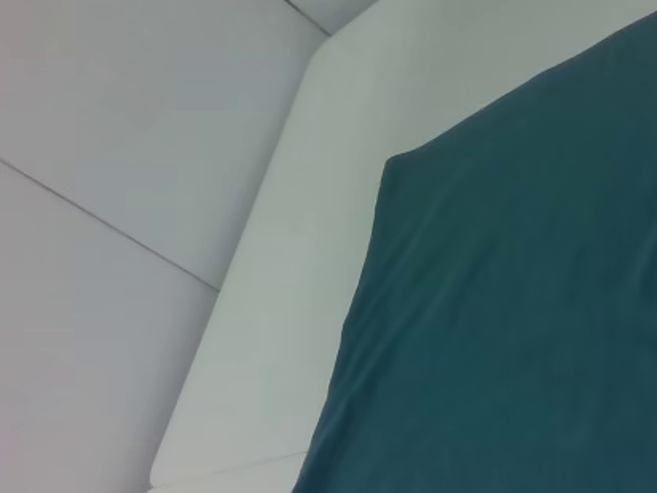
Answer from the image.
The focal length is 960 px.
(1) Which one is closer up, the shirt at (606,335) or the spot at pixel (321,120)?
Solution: The shirt at (606,335).
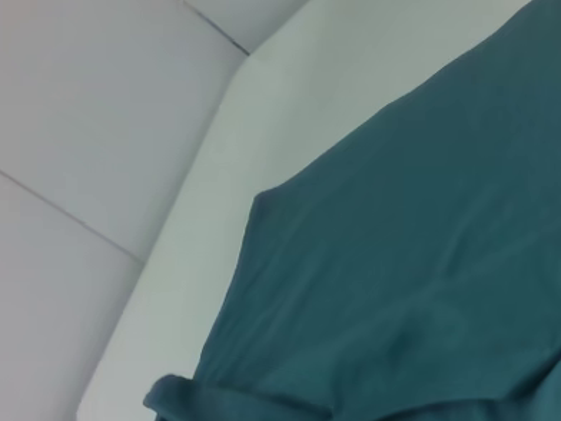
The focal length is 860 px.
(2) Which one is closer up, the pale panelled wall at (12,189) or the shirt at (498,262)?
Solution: The shirt.
